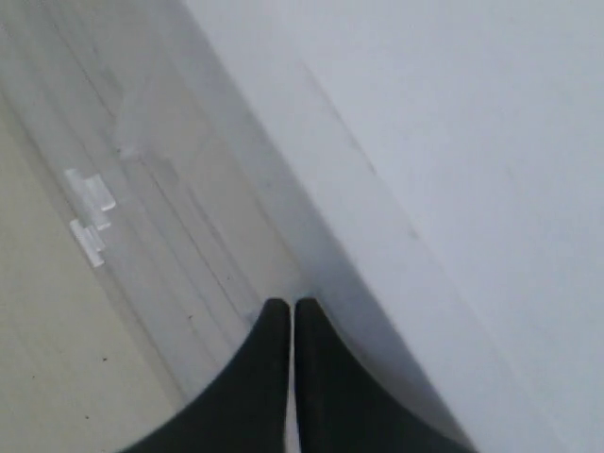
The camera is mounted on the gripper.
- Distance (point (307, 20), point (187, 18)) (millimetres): 31
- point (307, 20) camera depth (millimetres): 114
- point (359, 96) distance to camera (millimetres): 112
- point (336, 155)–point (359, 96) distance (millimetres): 20
